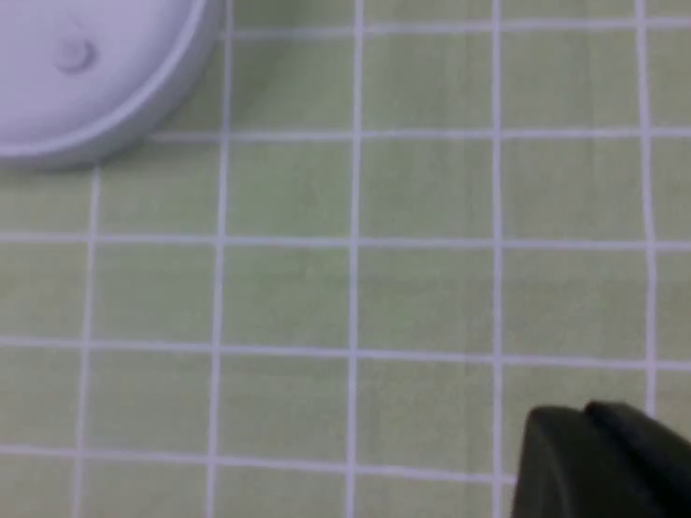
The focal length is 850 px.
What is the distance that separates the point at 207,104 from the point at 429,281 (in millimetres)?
106

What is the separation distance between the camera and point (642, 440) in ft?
0.333

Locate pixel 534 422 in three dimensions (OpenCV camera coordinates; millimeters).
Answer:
(23, 20, 107)

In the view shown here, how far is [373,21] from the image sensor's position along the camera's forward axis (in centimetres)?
31.8

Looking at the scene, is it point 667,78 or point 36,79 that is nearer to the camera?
point 36,79

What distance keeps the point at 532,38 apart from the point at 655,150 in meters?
0.058

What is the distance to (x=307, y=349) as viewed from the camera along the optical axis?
0.985 feet

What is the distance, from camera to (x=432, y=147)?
12.13 inches

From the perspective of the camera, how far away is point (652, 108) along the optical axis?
306 millimetres

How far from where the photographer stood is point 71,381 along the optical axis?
0.992 ft

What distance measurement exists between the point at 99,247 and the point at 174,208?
3.1cm

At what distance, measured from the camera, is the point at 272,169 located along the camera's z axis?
31.0cm

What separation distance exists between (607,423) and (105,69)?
22.9 centimetres

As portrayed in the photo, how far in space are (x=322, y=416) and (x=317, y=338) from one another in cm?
2.7

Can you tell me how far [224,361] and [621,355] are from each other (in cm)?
13.5

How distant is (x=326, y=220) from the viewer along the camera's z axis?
12.05 inches

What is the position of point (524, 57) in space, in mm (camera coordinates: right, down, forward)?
(64, -73, 312)

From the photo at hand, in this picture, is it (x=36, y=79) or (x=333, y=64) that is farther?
(x=333, y=64)

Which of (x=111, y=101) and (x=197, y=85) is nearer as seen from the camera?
(x=111, y=101)

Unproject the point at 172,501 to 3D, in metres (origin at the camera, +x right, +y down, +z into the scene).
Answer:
(-0.061, 0.086, 0.296)

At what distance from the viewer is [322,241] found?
0.305 m
